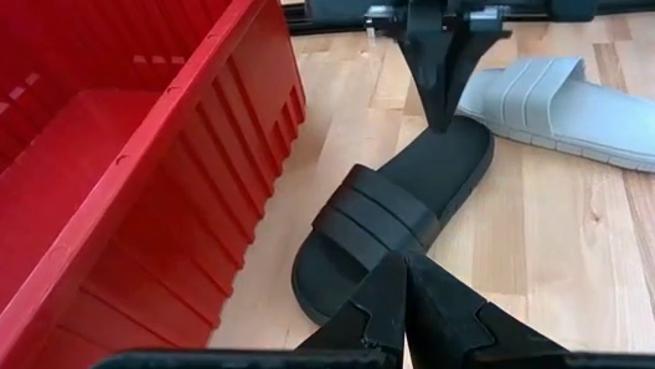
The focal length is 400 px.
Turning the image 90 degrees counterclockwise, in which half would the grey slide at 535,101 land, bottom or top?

Top.

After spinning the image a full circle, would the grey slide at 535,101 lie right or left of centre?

Right.

